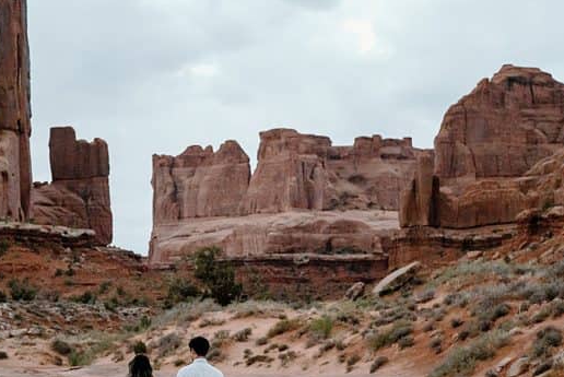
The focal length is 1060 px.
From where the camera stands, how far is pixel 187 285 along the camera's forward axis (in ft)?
147

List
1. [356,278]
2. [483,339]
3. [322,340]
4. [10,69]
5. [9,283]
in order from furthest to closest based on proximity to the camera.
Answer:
[356,278]
[10,69]
[9,283]
[322,340]
[483,339]

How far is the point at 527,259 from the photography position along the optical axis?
3831 centimetres

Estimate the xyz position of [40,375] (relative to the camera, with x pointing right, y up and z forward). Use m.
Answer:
(-5.65, -4.39, 24.57)

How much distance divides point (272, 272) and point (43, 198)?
17.3m

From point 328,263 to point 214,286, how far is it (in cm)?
3325

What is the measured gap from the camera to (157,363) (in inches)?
1054

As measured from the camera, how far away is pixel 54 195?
76.0 metres

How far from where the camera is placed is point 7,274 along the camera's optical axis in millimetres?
44389

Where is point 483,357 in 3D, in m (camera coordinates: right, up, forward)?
(3.38, -2.85, 18.20)

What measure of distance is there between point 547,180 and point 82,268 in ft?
75.6

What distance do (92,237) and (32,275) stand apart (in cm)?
822

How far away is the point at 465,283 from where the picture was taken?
28671 mm

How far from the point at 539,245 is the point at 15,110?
1184 inches

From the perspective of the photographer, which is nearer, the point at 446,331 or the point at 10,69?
the point at 446,331

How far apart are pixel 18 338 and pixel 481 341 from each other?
16.9m

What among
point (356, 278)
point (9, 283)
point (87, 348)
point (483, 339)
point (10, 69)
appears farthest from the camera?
point (356, 278)

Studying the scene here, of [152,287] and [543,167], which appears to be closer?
[152,287]

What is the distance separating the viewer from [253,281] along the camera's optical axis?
6193 cm

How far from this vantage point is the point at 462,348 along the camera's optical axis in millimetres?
19287

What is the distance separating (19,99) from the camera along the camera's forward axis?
57.6 metres

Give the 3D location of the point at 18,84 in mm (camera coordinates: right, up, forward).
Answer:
(-14515, 5723, 57623)
